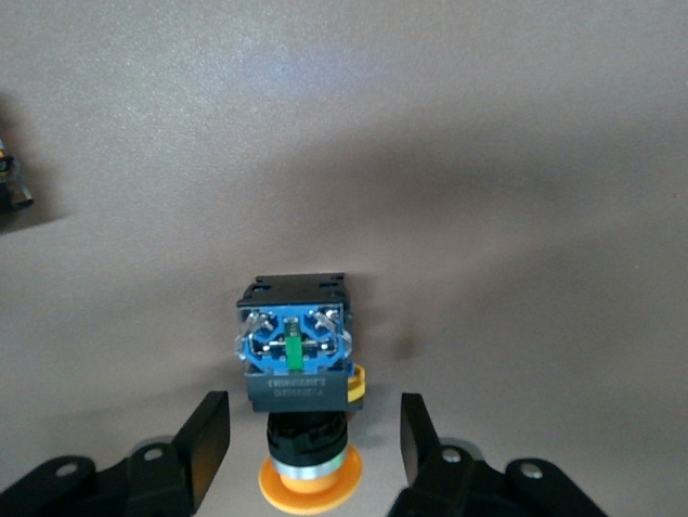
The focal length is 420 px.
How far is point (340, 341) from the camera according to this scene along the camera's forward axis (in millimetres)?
131

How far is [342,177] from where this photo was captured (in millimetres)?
143

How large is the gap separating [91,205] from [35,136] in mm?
28

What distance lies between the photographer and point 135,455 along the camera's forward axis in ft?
0.368

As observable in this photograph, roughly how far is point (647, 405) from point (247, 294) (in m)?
0.165

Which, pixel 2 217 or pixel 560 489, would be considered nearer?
pixel 560 489

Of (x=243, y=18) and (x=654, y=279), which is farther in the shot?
(x=654, y=279)

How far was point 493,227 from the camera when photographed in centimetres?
14.7

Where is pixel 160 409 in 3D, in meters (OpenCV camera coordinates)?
(-0.076, 0.063, 0.174)

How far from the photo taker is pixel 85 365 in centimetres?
16.8

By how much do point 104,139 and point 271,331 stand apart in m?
0.087

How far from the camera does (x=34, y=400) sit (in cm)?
17.4

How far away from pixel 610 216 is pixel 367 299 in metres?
0.090

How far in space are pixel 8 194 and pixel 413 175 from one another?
0.137 m

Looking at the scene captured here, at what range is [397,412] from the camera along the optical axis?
0.172 m

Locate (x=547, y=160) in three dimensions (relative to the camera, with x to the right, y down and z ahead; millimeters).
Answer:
(69, -33, 140)

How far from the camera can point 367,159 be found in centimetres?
14.1

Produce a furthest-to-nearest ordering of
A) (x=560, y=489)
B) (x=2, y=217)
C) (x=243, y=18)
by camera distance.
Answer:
(x=2, y=217)
(x=243, y=18)
(x=560, y=489)

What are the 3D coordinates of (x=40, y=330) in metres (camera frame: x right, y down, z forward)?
(-0.119, 0.028, 0.164)

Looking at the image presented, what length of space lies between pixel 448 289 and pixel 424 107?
65 millimetres

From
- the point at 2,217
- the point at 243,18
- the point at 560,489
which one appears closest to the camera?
the point at 560,489

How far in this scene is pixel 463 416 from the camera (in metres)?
0.172

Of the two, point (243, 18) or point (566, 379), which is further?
point (566, 379)
